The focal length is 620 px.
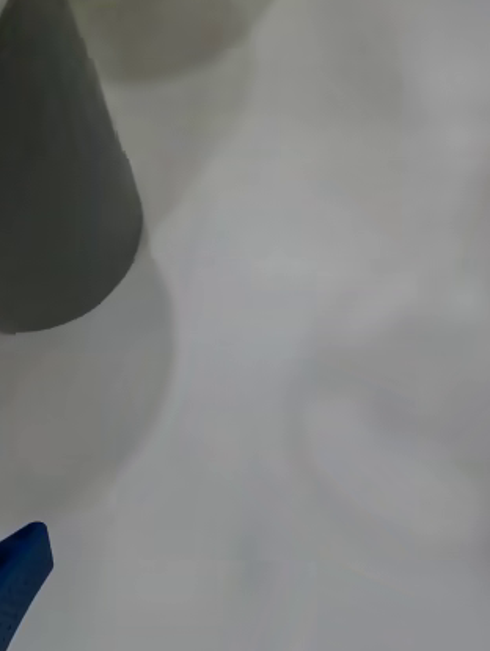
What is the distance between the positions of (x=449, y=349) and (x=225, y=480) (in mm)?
165

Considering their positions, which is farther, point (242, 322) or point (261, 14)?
point (261, 14)

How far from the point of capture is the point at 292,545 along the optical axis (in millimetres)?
363

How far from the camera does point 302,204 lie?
0.432 m

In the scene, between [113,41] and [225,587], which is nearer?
[225,587]

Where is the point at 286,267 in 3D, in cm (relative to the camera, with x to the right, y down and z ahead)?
(2.9, -3.9, 41.9)

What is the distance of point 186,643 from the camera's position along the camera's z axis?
1.160 ft

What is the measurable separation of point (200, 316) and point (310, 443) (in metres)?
0.112

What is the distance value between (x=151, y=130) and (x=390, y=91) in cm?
17.6

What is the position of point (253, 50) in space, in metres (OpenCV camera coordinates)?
(0.007, -0.206, 0.477)

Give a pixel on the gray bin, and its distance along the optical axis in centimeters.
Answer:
(10, 173), 26.9 centimeters

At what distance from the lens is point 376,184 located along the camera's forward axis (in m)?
0.430

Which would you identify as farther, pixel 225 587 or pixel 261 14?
pixel 261 14

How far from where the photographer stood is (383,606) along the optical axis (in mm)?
346

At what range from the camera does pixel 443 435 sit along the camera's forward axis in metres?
0.372

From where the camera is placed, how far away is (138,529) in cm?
37.8

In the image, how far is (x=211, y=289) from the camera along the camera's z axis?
1.381ft

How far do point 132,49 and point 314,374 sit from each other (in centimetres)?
29.2
